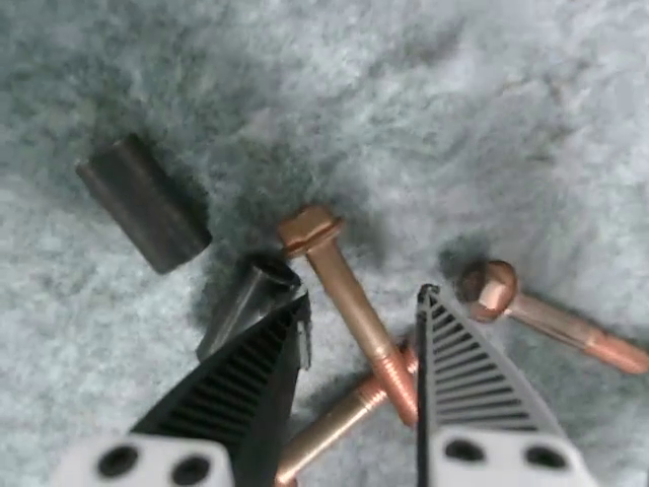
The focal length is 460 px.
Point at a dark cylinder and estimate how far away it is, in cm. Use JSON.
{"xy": [123, 177], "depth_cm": 11.1}
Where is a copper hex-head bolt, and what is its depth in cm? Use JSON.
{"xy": [488, 284], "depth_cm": 12.9}
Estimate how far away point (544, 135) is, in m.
0.133
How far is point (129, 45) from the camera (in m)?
0.115
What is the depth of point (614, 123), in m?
0.134
